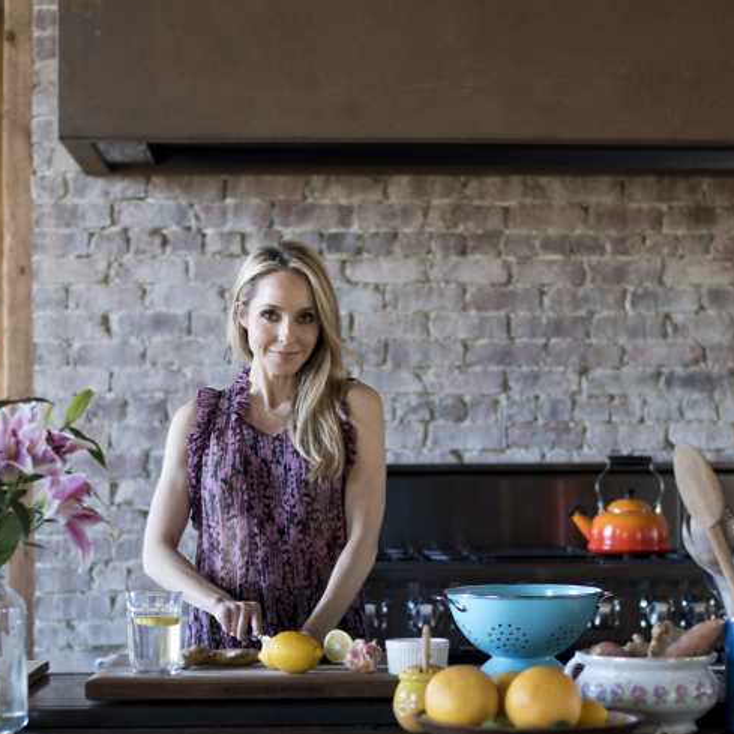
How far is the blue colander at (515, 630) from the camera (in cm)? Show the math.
Edge pixels: (446, 598), (603, 594)
True size ≈ 20.0 cm
Size in pixels = √((603 - 446)² + (598 - 594)²) = 157 px
Focal length ≈ 1360 px
Distance = focal length · true size / size in pixels = 1360 · 20.0 / 157 = 173.2 cm
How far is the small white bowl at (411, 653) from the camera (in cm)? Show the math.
Edge pixels: (386, 656), (448, 653)
True size ≈ 8.5 cm
Size in pixels = √((448 - 386)² + (656 - 653)²) = 62 px
Distance = focal length · true size / size in pixels = 1360 · 8.5 / 62 = 186.5 cm
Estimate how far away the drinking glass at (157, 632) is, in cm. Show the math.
Edge pixels: (154, 591), (154, 673)
True size ≈ 11.4 cm
Size in pixels = 673 - 591 = 82 px
Distance = focal length · true size / size in pixels = 1360 · 11.4 / 82 = 189.1 cm
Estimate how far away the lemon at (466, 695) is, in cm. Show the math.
Edge pixels: (424, 697), (498, 697)
True size ≈ 8.4 cm
Size in pixels = 498 - 424 = 74 px
Distance = focal length · true size / size in pixels = 1360 · 8.4 / 74 = 154.4 cm
